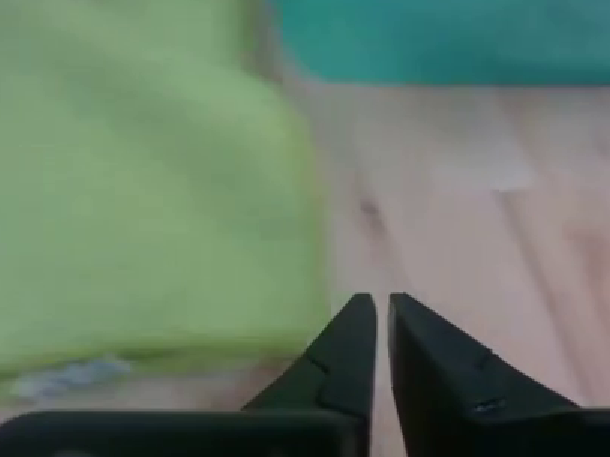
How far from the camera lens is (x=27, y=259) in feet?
0.41

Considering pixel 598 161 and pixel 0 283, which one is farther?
pixel 598 161

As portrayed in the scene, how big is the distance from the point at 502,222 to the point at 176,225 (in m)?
0.11

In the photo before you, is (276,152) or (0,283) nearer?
(0,283)

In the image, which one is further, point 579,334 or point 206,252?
point 579,334

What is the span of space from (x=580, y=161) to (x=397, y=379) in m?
0.15

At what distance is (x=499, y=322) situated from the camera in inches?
6.18

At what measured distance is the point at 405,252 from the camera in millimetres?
156

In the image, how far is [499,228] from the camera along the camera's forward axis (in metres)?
0.17

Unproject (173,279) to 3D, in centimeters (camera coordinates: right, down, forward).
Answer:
(-3.5, 1.4, 13.2)

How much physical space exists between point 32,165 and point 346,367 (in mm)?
107

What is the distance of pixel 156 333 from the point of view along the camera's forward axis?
0.13m

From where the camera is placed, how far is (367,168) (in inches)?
6.44

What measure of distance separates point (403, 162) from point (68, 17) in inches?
4.55

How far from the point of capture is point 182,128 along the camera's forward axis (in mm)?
149

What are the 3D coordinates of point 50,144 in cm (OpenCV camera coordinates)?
(-6.9, -2.3, 13.6)

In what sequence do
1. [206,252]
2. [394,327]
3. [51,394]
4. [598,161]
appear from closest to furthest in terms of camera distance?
[394,327], [51,394], [206,252], [598,161]

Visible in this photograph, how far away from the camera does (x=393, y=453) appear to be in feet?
0.43

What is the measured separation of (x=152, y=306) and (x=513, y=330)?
0.371ft

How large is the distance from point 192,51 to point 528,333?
14.5 cm

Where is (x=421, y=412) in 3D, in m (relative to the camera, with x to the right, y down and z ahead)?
(0.019, 0.029, 0.076)

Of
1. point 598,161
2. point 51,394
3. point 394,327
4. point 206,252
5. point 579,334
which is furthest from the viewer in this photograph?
point 598,161

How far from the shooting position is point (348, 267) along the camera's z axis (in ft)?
0.49
